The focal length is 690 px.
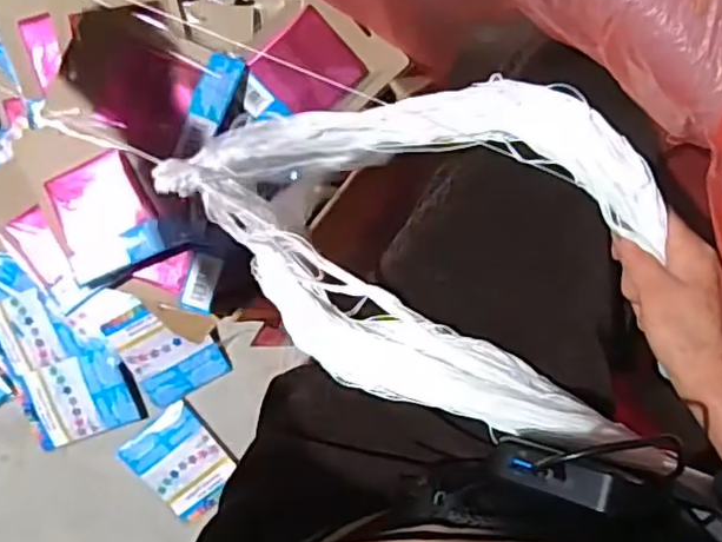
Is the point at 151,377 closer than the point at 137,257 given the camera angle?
No

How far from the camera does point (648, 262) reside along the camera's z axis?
0.428 metres

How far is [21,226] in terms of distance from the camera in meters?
0.672

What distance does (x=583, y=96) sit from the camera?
0.423m

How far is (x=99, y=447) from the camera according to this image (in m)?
1.061

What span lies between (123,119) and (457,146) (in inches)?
12.91

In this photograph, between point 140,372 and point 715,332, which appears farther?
point 140,372

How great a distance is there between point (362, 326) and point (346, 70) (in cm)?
32.4

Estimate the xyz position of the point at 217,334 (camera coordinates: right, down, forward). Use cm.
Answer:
(-19.8, 8.8, 101.9)

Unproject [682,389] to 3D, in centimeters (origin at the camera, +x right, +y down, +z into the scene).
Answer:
(19.7, 7.2, 40.7)

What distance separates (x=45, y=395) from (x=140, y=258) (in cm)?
48.3

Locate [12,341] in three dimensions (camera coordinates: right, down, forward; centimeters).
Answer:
(-48.0, 9.6, 103.3)

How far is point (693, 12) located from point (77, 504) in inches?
42.03

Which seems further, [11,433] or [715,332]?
[11,433]

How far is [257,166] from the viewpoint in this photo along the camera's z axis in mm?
486

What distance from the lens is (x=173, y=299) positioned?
0.687 metres

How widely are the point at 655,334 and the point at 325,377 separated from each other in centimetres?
20.7

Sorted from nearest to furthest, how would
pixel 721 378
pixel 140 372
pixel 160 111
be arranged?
1. pixel 721 378
2. pixel 160 111
3. pixel 140 372

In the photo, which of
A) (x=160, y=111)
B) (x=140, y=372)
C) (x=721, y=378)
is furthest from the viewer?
(x=140, y=372)

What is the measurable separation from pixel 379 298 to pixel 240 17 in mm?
373

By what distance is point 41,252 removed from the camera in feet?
2.226

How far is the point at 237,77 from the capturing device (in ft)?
2.089

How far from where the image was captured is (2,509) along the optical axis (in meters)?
1.067
